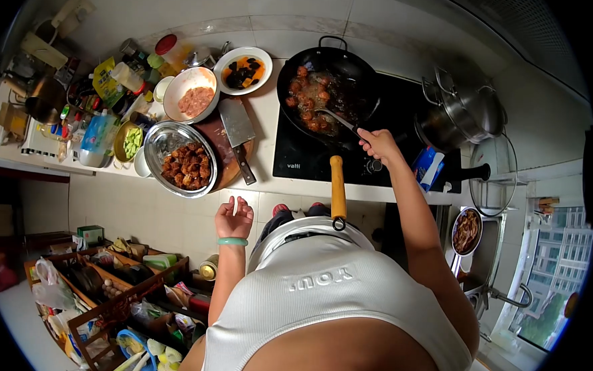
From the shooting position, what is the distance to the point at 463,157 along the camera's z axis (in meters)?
0.691

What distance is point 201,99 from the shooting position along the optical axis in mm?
595

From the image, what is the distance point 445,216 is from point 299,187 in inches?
26.70

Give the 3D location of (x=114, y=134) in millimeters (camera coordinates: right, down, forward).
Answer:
(-796, -219, 622)

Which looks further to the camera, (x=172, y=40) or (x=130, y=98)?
(x=130, y=98)

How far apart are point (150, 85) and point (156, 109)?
0.367ft

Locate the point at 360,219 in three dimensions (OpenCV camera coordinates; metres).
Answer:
(0.489, 0.262, 1.502)

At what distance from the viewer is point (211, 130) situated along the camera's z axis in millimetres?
633

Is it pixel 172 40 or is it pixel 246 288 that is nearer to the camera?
pixel 246 288

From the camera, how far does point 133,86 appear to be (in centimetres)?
56.5

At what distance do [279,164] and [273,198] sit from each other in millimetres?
834

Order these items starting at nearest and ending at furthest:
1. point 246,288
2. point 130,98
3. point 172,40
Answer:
point 246,288 < point 172,40 < point 130,98

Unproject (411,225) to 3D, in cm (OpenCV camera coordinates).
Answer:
(24.5, 8.7, 38.5)

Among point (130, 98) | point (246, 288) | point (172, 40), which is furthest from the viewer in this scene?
point (130, 98)

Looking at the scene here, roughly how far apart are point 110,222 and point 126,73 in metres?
1.838

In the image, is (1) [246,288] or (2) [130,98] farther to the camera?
(2) [130,98]

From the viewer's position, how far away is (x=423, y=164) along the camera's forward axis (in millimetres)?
617

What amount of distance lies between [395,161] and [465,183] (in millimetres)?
658

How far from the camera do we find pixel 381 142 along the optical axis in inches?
16.71

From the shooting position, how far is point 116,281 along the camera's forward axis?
0.748 m

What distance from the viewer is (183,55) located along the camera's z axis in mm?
565

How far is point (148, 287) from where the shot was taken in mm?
851

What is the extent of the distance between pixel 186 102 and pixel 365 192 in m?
0.679
